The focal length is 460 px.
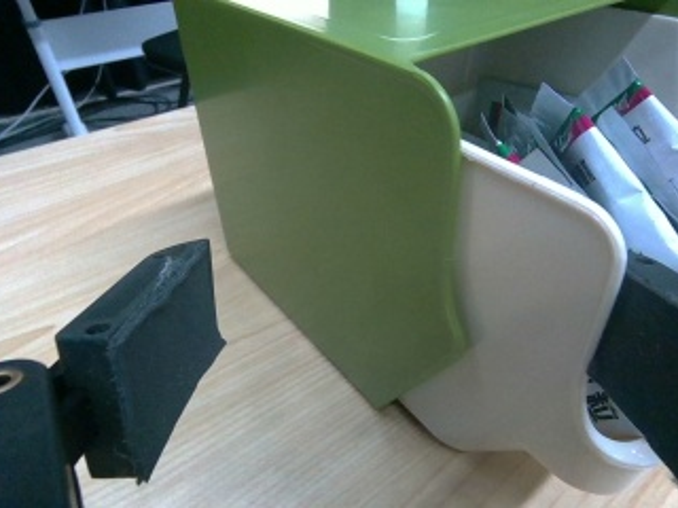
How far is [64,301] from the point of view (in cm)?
22.2

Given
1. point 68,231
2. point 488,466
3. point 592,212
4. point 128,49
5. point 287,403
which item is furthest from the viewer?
point 128,49

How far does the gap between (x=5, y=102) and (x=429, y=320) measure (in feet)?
6.784

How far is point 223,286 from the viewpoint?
0.227m

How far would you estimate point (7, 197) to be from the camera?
29.1 cm

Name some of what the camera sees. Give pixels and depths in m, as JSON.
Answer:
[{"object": "white box", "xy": [526, 318], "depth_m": 0.091}]

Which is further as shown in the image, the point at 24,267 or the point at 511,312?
the point at 24,267

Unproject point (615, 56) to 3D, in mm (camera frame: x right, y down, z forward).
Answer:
(107, -77, 174)

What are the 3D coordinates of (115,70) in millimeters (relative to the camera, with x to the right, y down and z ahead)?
(-858, -705, 1783)

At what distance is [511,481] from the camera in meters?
0.153

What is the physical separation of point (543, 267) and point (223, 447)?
13.2 cm

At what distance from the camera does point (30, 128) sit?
1.689 meters

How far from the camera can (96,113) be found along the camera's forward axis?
1.778 meters

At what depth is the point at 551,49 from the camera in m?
0.192

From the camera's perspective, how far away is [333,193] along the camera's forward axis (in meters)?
0.131

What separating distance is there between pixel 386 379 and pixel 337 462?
3.5cm

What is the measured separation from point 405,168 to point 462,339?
40 millimetres

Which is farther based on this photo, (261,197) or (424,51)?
(261,197)
